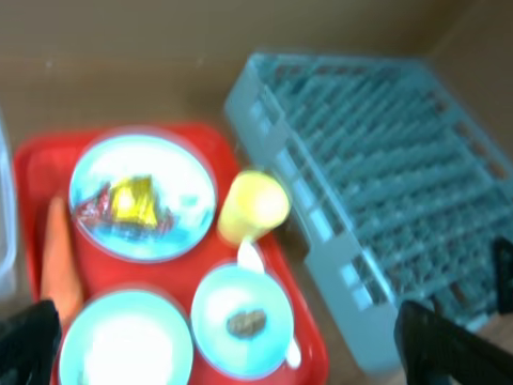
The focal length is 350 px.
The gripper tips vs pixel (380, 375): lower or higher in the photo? higher
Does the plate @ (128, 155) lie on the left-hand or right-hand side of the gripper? left
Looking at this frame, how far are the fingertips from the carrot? 30.0 cm
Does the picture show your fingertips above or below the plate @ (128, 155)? below
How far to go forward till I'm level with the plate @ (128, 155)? 37.7 cm
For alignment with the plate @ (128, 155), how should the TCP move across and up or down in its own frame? 13.9 cm left, 9.0 cm down
